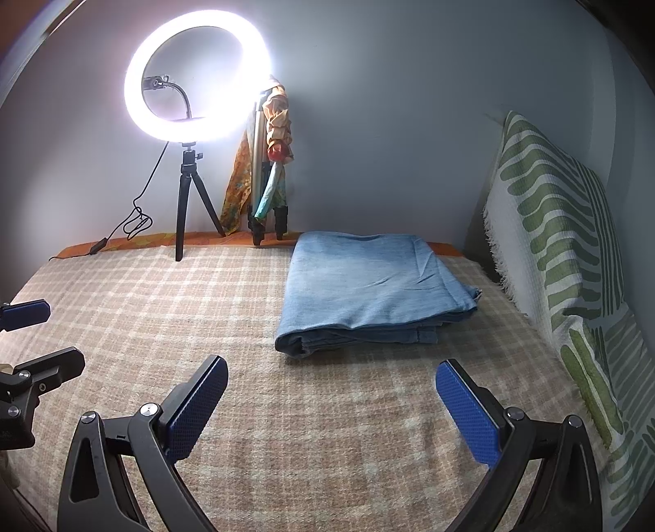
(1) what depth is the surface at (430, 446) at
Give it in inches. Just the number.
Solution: 7.6
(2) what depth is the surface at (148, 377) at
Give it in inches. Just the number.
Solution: 8.4
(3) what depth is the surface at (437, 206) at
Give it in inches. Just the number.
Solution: 22.8
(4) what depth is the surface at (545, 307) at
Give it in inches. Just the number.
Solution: 15.9
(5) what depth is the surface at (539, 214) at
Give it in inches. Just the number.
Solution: 16.4
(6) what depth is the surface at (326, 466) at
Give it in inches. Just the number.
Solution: 6.9
